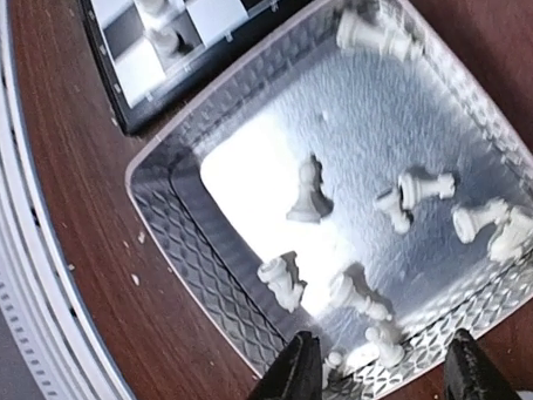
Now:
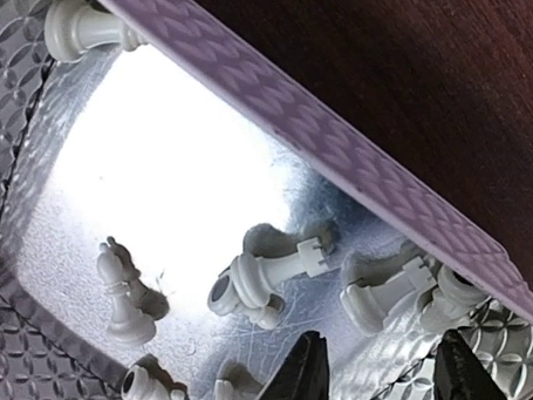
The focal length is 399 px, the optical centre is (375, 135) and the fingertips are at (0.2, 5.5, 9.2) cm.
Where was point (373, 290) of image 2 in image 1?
[474, 214]
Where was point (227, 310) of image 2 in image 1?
[386, 207]
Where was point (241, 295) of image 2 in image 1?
[405, 193]
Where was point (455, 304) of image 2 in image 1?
[517, 232]
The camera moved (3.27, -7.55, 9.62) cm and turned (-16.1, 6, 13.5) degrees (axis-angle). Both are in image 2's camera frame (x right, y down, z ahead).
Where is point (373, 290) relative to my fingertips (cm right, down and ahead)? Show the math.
Match in image 1: (474, 214)
Lens distortion: small
Without the rotation = (474, 214) rotated by (16.1, -6, -13.5) degrees = (432, 82)
Shift in y = 82 - 290 = -208 px
Pixels from centre = 82 - 135 = -53 px
Depth = (focal length × move down - pixels from centre × move ahead) / shift = (399 × (-7.55) - (-53) × 9.62) / (-208) = (-3012.45 - (-509.86)) / (-208) = -2502.59 / (-208) = 12.0 cm
Right of the camera ≈ -0.1 cm
Down from the camera ≈ 4.9 cm
Offset = (right, down, depth) - fingertips = (-0.1, 4.9, 12.0) - (0.2, 5.5, 9.2) = (-0.3, -0.6, 2.8) cm
Between the fingers? no
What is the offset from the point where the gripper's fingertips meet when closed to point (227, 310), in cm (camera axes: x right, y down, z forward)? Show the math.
Match in image 1: (386, 207)
Lens distortion: too large to triangulate
Depth ≈ 10.8 cm
Right of the camera ≈ -4.5 cm
Down from the camera ≈ 5.3 cm
Offset = (right, down, depth) - fingertips = (-4.5, 5.3, 10.8) - (0.2, 5.5, 9.2) = (-4.7, -0.2, 1.6) cm
Between the fingers? maybe
